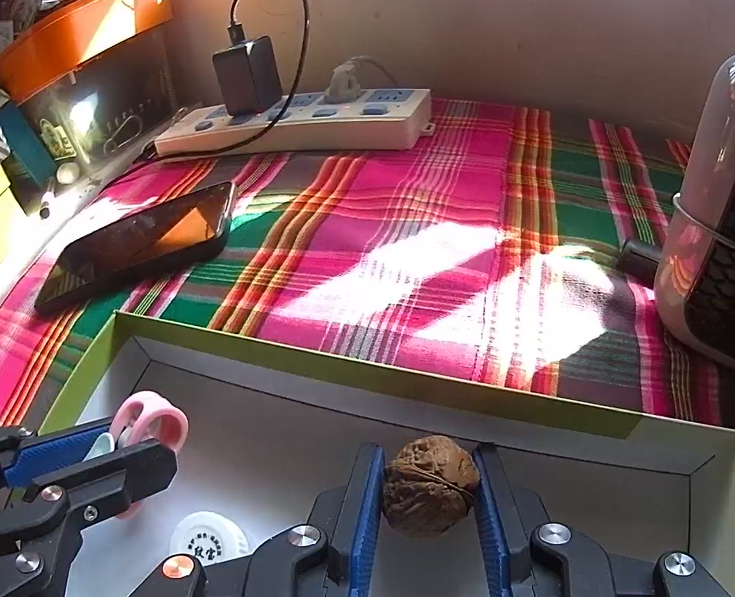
- the spot at pixel [608, 566] depth: 5.6 cm.
- camera range to the spot at pixel [475, 83]: 37.1 cm.
- farther object (the spot at pixel [597, 60] | the spot at pixel [584, 201]): The spot at pixel [597, 60].
- farther object (the spot at pixel [119, 490] | the spot at pixel [407, 101]): The spot at pixel [407, 101].
- the spot at pixel [666, 92] camera range: 28.2 cm.
